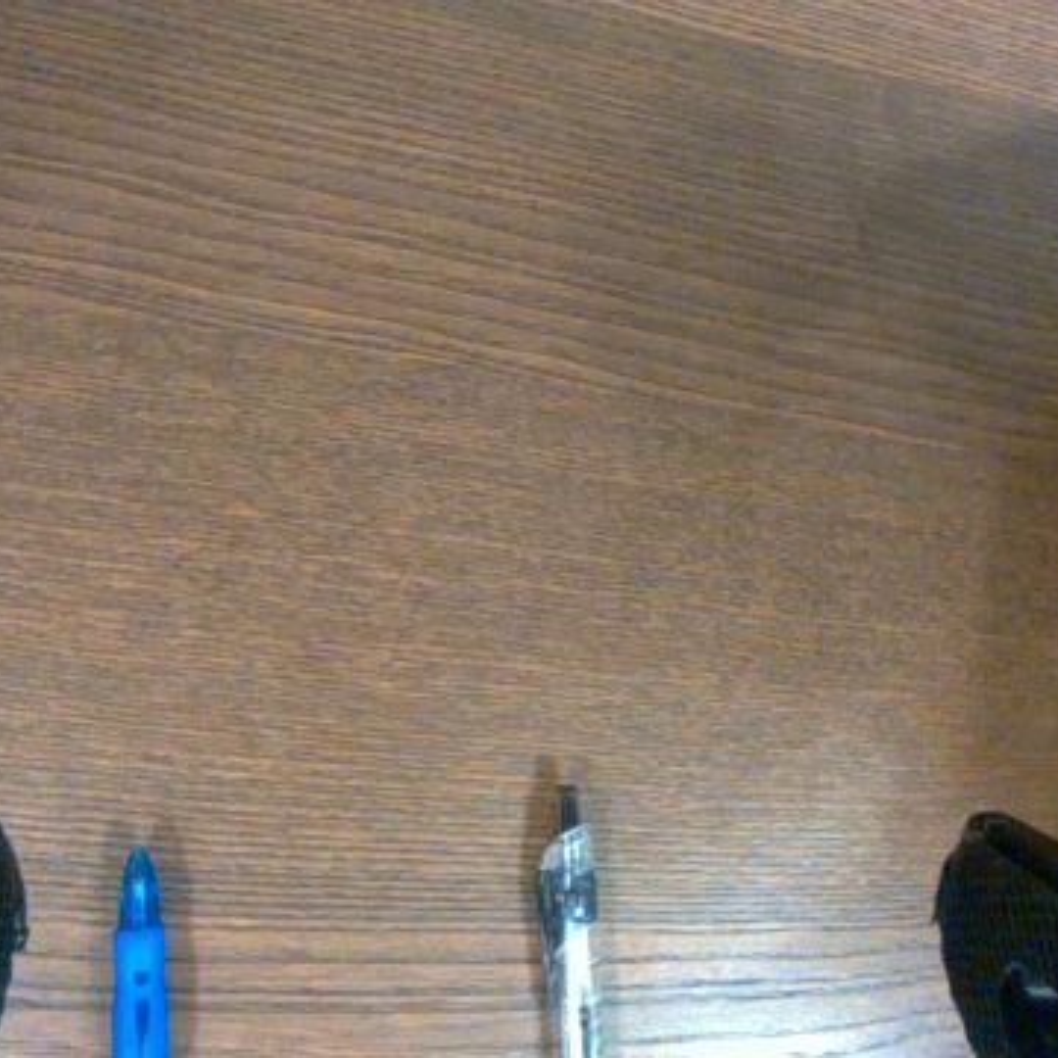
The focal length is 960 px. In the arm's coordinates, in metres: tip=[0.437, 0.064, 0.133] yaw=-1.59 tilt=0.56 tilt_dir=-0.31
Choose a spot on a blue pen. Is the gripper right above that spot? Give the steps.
Blue pen: at (136, 927)
Where the gripper would land: (387, 708)
Offset right in the image ≈ -0.056 m
Offset up in the image ≈ -0.048 m
Image right, in the arm's axes = (cos(yaw), sin(yaw)) = (cos(-1.59), sin(-1.59)) = (-0.019, -1.000)
Image up, in the arm's axes = (-sin(yaw), cos(yaw)) = (1.000, -0.019)
Move = offset right × image right + offset up × image up = -0.056 × (-0.019, -1.000) + (-0.048) × (1.000, -0.019) = (-0.047, 0.057) m
New position = tip + move = (0.437, 0.064) + (-0.047, 0.057) = (0.390, 0.121) m
Length of the move = √((-0.047)² + 0.057²) = 0.074 m
Lined up (within 0.02 m)? 0.074 ≥ 0.02, so no
